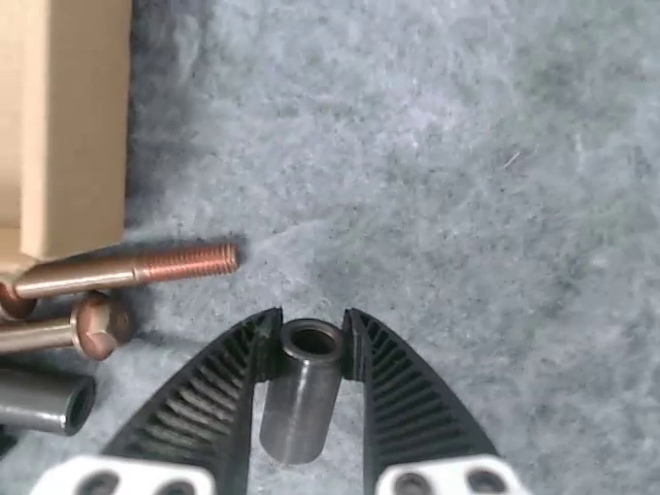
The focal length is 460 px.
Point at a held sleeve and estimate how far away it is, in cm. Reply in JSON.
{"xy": [301, 397], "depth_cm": 11.6}
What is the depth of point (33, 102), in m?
0.094
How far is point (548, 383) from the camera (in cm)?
14.6
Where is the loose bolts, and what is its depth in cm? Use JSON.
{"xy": [129, 270], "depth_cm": 13.9}
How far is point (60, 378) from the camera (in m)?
0.143
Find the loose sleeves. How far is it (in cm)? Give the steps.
Position in the image: (41, 400)
Edges: (38, 430), (49, 370)
Span in the image = √((49 − 38)² + (430 − 370)²) = 61 px
Physical span ≈ 1.7 cm
Distance = focal length × physical span / span in the image = 460 × 1.7 / 61 = 12.8 cm
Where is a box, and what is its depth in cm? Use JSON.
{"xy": [72, 124], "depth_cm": 10.6}
